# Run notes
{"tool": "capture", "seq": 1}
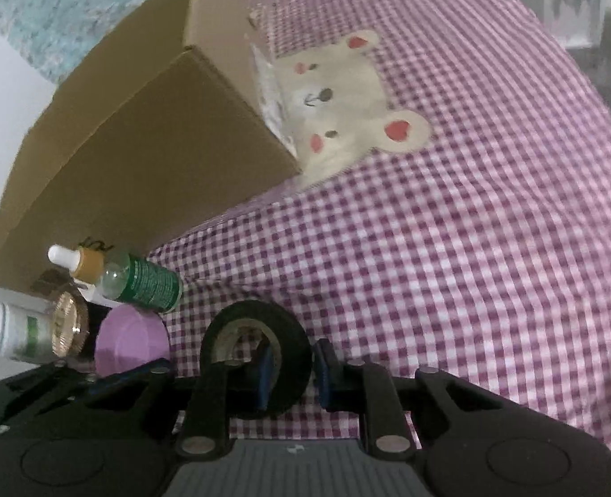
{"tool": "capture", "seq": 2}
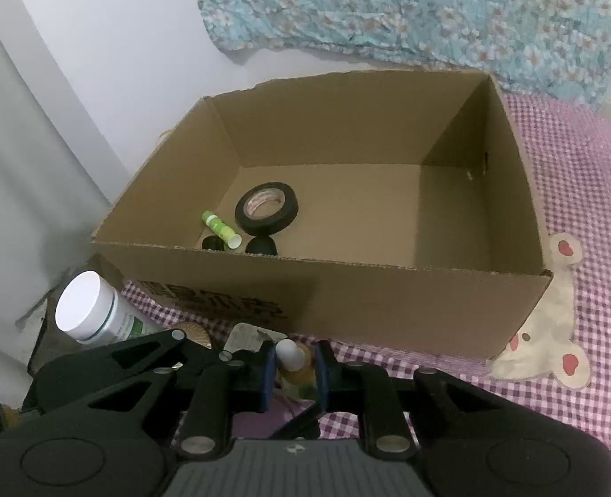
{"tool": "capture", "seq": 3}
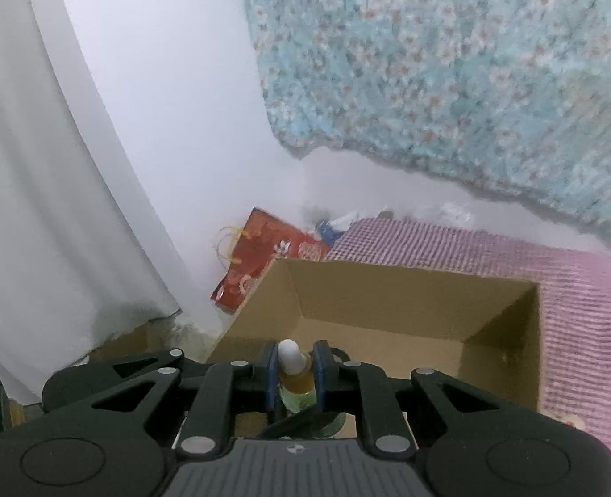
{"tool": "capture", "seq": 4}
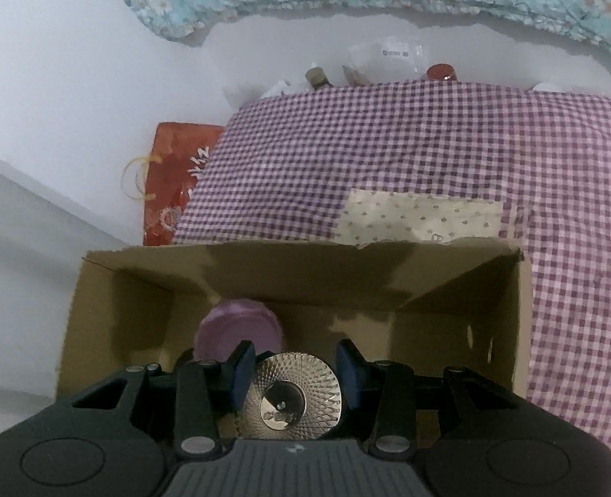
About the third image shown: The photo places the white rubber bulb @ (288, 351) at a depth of 132mm.
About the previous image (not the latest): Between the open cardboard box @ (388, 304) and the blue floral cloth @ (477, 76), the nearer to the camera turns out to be the open cardboard box.
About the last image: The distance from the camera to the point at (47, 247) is 854mm.
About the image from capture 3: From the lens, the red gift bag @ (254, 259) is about 879mm away.
